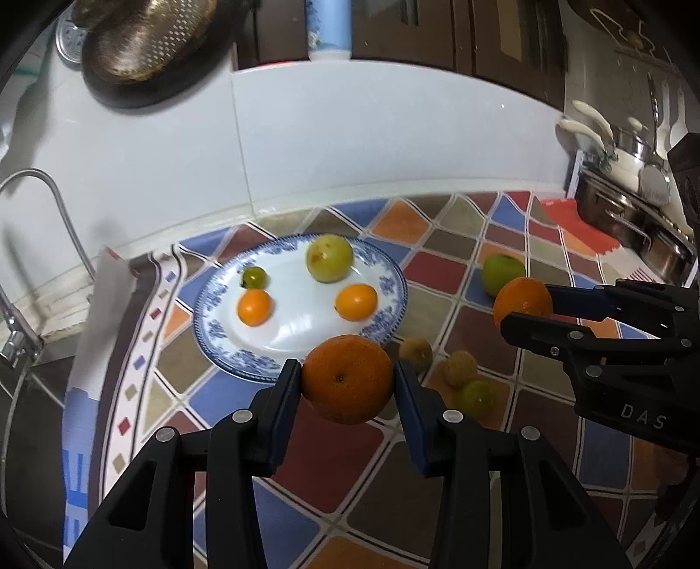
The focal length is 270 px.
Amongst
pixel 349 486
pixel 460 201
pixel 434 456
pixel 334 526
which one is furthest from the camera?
pixel 460 201

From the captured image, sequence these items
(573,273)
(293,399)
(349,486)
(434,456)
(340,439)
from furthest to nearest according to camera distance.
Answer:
1. (573,273)
2. (340,439)
3. (349,486)
4. (293,399)
5. (434,456)

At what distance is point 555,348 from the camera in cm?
9.5

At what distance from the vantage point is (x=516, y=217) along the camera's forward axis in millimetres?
402

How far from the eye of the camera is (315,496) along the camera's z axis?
13.1 cm

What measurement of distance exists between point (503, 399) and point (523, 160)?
48.7 cm

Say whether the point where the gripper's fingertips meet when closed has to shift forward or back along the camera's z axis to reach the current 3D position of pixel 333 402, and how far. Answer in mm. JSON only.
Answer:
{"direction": "back", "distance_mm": 31}

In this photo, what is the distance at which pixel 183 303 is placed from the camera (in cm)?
27.4

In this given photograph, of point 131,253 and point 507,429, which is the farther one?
point 131,253

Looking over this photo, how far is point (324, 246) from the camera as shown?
25.7 centimetres

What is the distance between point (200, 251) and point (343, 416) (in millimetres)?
310

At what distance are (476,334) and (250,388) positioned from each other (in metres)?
0.199

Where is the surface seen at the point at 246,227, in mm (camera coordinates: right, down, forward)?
(-130, -90, 324)

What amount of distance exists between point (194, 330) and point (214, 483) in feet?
0.692

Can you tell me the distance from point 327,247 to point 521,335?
7.44 inches

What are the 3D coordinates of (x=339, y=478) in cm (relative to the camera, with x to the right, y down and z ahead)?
(-0.5, 11.3, 14.1)

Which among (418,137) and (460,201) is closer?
(418,137)

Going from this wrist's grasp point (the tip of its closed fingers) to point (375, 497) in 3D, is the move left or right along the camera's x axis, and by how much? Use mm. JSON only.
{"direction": "right", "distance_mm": 18}

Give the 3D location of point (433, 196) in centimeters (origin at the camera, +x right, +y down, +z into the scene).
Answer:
(13.2, -15.4, 37.5)

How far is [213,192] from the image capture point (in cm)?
30.6

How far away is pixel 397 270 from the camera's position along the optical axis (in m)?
0.279

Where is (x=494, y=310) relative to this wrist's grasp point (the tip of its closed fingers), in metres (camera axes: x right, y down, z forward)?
(0.093, -0.026, 0.020)

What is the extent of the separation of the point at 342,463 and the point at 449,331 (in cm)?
14.5

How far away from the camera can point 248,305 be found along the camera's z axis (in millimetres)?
231

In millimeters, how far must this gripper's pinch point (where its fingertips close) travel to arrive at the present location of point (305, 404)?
73

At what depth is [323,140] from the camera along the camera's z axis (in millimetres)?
308

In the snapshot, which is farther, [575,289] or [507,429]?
[507,429]
